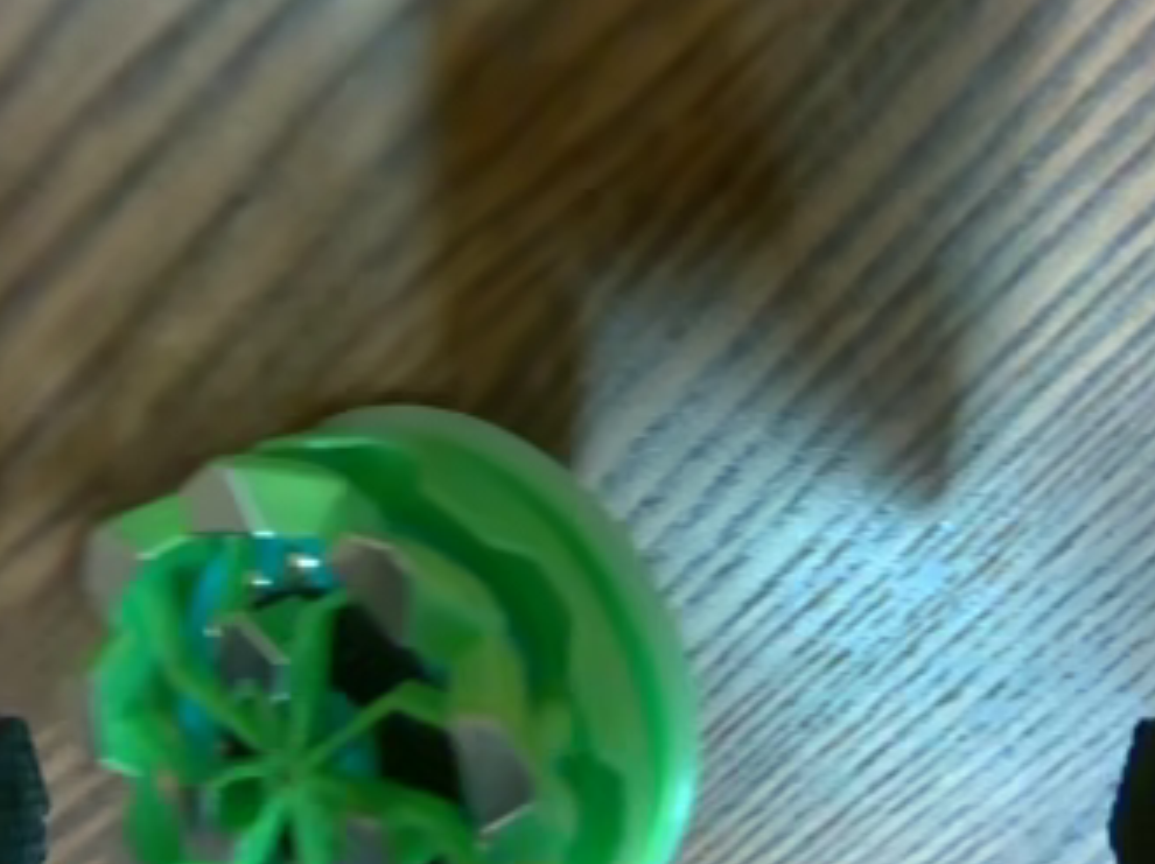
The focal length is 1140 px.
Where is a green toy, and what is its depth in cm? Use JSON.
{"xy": [397, 687], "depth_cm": 8.5}
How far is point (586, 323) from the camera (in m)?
0.110
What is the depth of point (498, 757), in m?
0.078
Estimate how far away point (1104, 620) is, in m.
0.126
